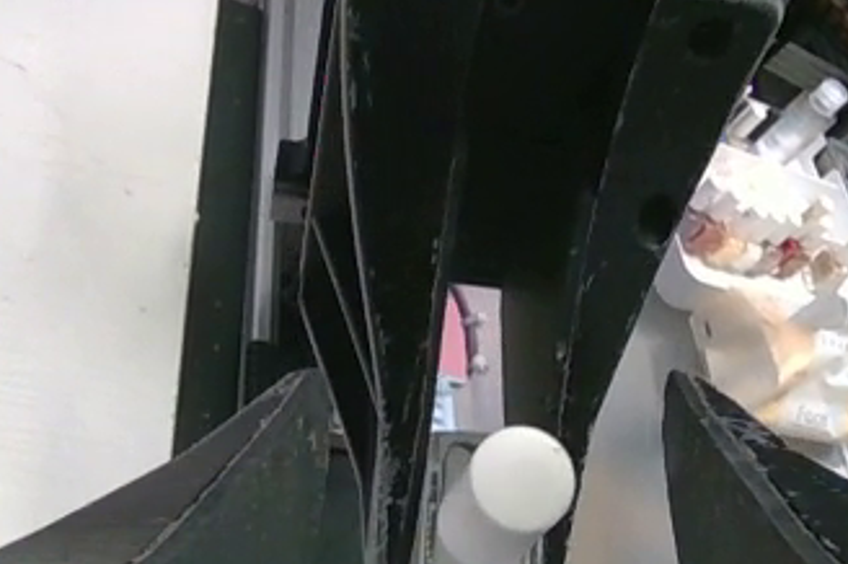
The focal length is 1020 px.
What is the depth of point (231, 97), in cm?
66.8
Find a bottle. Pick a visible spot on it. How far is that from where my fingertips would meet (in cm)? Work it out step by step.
Where the fingertips would meet: pixel (493, 394), depth ≈ 14.9 cm
Bottle: pixel (805, 120), depth ≈ 95.6 cm
Forward = object depth - fingertip depth = 95.6 - 14.9 = 80.7 cm
Right of the fingertips ≈ 28.5 cm
Down from the fingertips ≈ -16.5 cm
Straight-line distance = √(forward² + right² + down²) = √(80.7² + 28.5² + (-16.5)²) = 87.2 cm
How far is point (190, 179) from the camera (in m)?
0.608
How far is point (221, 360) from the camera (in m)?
0.549
